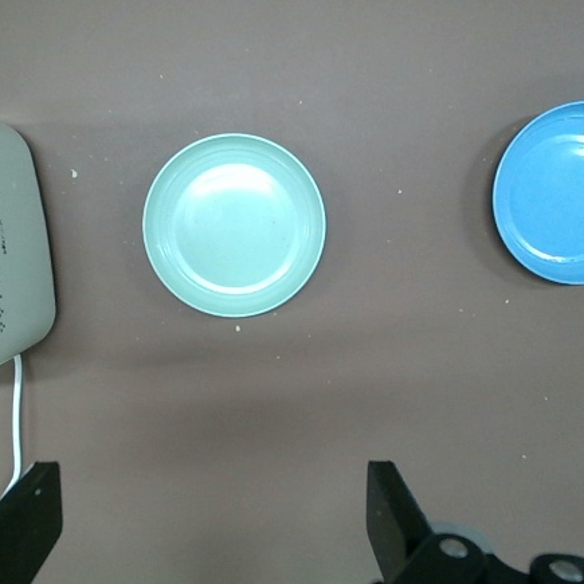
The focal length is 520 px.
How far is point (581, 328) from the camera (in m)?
0.60
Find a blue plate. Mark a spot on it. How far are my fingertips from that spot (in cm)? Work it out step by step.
Where the fingertips would meet: pixel (216, 472), depth ≈ 16.4 cm
Blue plate: pixel (583, 179), depth ≈ 57.6 cm
Forward = object depth - fingertip depth = 57.6 - 16.4 = 41.2 cm
Right of the fingertips ≈ 38.4 cm
Down from the fingertips ≈ -17.0 cm
Straight-line distance = √(forward² + right² + down²) = √(41.2² + 38.4² + (-17.0)²) = 58.8 cm
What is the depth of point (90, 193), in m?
0.58
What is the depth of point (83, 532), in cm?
63.3
